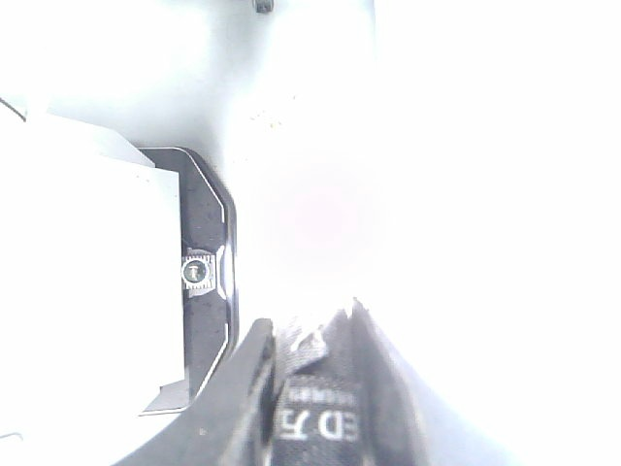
<question>how far away is the surface at column 252, row 131 from the camera in this shot
[millimeters] Roughly is fine. Leave out the unit.</question>
<answer>1059</answer>
<question>Is the surface at column 78, row 407 more distant from the camera than 900 mm?</question>
<answer>no</answer>
<question>Figure out the depth difference between the surface at column 300, row 245 and the closer surface at column 156, row 355
[millimeters] Roughly is fine. Leave out the unit.</question>
<answer>301</answer>
<question>How far away does the surface at column 192, row 103 sit from the point where this was shot? [millimeters] Roughly is fine. Leave out the unit.</question>
<answer>1050</answer>
<question>How far back from the lens is the surface at column 256, row 28? [millimeters] Roughly is fine. Leave out the unit.</question>
<answer>1086</answer>
